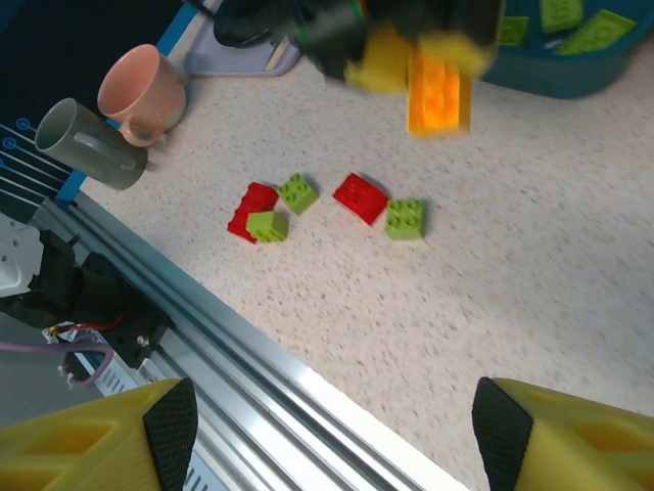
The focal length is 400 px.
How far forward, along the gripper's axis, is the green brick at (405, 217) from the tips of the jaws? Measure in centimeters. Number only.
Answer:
26.5
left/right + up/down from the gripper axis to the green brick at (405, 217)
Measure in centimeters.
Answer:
right 6.6 / down 6.0
